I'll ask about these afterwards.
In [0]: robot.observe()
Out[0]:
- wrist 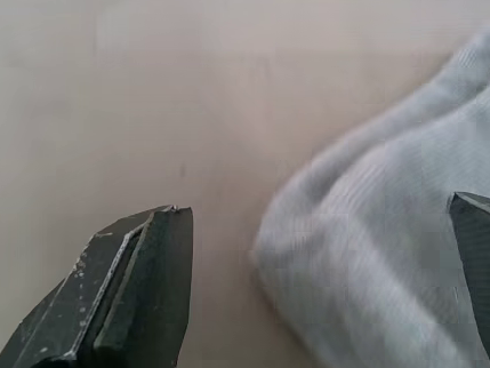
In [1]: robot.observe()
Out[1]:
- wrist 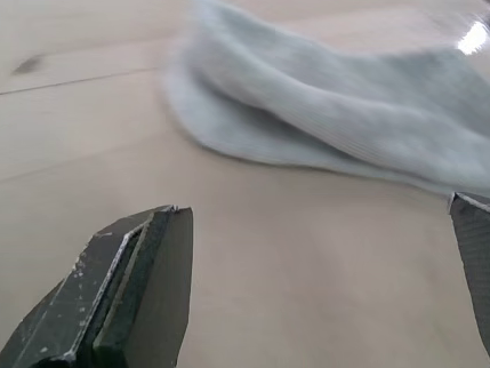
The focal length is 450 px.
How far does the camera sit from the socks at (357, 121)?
around 19.6 cm
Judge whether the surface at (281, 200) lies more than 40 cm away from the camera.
nope
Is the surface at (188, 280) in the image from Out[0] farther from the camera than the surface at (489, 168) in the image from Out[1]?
nope
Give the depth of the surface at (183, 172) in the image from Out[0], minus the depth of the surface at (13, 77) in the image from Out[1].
-6.6 cm
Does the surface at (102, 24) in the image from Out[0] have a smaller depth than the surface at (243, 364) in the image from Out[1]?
nope
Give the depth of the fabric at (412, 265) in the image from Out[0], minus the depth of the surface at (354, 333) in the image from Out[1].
-3.6 cm
